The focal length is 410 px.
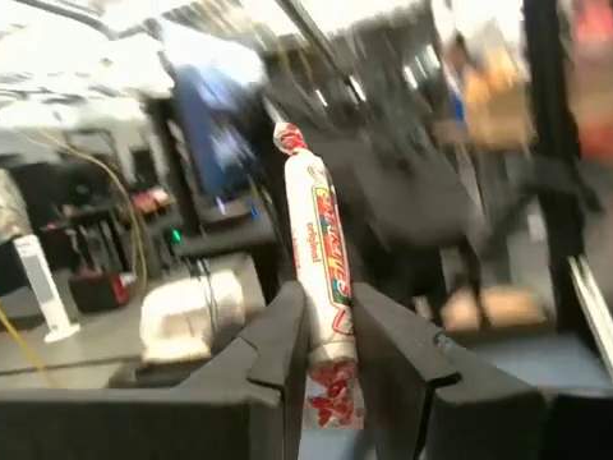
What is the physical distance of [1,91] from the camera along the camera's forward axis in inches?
145.71

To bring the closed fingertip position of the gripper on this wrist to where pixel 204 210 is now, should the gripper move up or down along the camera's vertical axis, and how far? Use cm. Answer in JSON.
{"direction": "up", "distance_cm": 7.4}

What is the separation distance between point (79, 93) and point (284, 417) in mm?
4639

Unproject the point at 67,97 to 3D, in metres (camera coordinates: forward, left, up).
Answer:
(3.913, 2.310, 1.275)

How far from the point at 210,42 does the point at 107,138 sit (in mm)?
3480

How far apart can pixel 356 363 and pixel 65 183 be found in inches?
178.17

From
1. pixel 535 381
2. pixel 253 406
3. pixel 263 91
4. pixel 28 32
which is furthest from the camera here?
pixel 28 32

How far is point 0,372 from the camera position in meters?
3.19

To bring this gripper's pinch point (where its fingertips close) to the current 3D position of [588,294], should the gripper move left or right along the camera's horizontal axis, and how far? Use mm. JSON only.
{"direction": "right", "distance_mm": 340}

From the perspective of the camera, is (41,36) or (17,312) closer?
(41,36)

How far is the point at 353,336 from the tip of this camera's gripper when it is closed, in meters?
0.01

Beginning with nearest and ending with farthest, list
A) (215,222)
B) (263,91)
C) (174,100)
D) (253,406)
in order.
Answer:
(253,406), (263,91), (174,100), (215,222)

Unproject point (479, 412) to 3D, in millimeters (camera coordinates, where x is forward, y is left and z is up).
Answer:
(49, -20, -22)

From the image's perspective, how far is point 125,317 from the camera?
3902 mm

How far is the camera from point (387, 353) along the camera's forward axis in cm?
7.9

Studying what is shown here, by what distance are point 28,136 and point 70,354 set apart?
2105mm

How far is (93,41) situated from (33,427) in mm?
4685

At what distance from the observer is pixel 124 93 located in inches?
160.91

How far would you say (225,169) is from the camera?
107.7cm

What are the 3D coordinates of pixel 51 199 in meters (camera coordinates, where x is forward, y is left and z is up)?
(3.901, 2.456, 0.289)

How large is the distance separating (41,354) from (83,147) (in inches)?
77.36

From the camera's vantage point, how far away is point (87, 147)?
4.01 metres

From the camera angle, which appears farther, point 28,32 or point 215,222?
point 28,32

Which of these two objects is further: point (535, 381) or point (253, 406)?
point (535, 381)

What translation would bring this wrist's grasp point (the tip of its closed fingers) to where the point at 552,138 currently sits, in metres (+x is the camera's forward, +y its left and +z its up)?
(0.392, -0.288, 0.130)

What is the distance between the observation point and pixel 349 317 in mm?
98

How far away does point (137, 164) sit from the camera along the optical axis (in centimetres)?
414.4
